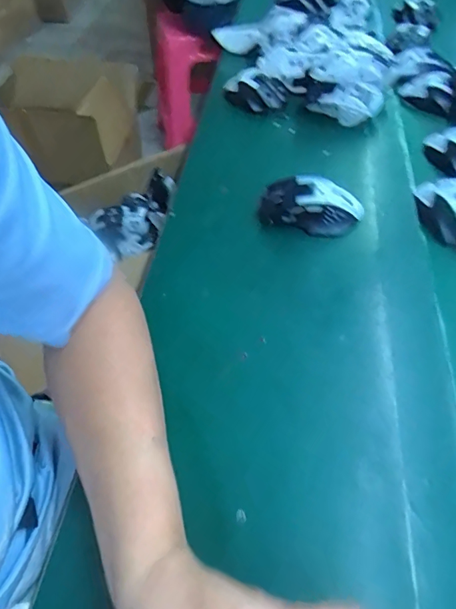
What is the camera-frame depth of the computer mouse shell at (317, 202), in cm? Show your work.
Edge pixels: (262, 194), (363, 217)
Physical size parallel to the image plane ≈ 12.0 cm
Apparent size = √((363 − 262)² + (217 − 194)²) = 104 px
Focal length ≈ 430 px
Depth = focal length × physical size ÷ apparent size = 430 × 12.0 ÷ 104 = 49.6 cm
